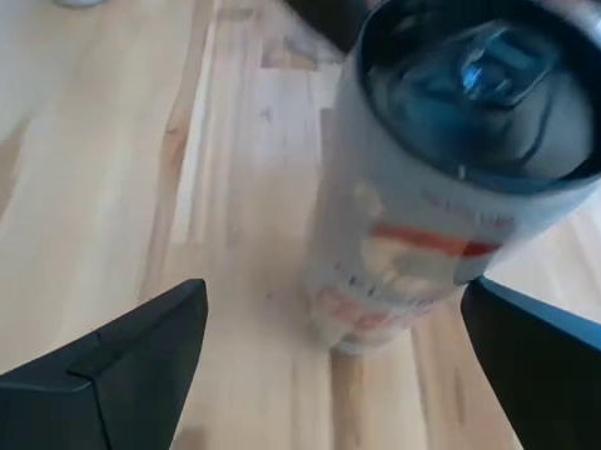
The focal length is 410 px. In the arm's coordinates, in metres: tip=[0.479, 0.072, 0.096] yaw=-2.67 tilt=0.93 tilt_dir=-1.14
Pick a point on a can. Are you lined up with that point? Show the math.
Can: pixel (457, 188)
Spot straight below the gripper: (310, 376)
Gap right in the image ≈ 0.018 m
Gap up in the image ≈ 0.007 m
Image right, in the arm's axes = (cos(yaw), sin(yaw)) = (cos(-2.67), sin(-2.67)) = (-0.891, -0.454)
Image up, in the arm's axes = (-sin(yaw), cos(yaw)) = (0.454, -0.891)
Move = gap right × image right + gap up × image up = 0.018 × (-0.891, -0.454) + 0.007 × (0.454, -0.891) = (-0.013, -0.014) m
Goal = tip + move = (0.479, 0.072) + (-0.013, -0.014) = (0.466, 0.058) m
Distance to move = √((-0.013)² + (-0.014)²) = 0.019 m
Lined up (within 0.02 m)? 0.019 < 0.02, so yes
